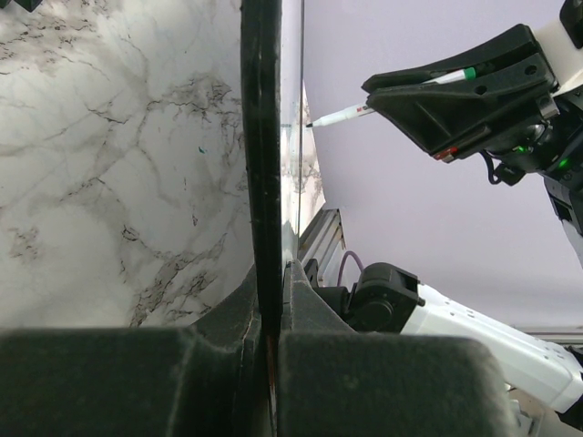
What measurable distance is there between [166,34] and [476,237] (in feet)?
2.100

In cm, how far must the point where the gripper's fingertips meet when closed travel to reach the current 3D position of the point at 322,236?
47.3

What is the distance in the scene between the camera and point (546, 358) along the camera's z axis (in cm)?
36.2

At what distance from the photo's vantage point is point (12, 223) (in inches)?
6.02

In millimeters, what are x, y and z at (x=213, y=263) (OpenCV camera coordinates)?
(-68, 34, 300)

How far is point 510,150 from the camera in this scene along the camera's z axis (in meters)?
0.311

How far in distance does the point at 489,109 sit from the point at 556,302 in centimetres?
61.4

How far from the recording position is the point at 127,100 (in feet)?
0.729

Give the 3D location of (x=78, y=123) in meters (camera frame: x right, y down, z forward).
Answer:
(-0.114, -0.053, 0.188)

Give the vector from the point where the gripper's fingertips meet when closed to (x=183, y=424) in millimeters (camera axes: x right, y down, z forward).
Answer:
(-6, 4, -110)

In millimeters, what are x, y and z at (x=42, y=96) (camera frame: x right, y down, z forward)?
(-121, -61, 170)

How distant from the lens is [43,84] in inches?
6.73

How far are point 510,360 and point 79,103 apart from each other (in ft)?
1.437

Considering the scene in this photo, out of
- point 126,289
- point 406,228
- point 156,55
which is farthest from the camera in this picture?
point 406,228

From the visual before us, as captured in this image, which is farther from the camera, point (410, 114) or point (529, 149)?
point (529, 149)

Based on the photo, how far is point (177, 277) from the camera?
254 mm

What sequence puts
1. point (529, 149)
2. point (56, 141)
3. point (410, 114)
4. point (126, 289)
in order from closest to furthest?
point (56, 141) < point (126, 289) < point (410, 114) < point (529, 149)

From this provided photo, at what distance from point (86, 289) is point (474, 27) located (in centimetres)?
64.9

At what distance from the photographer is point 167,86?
260mm

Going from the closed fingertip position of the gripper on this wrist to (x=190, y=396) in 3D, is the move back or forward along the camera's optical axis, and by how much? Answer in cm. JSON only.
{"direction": "back", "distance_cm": 10.8}

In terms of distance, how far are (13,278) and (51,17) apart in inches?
5.12

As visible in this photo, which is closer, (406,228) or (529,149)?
(529,149)

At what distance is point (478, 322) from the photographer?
0.386m

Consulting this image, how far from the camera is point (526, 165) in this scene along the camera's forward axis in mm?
328

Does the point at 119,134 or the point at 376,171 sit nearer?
the point at 119,134

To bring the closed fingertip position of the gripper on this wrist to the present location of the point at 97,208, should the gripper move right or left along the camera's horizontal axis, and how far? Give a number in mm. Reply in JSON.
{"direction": "left", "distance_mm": 102}

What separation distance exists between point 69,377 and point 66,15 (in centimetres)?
22.2
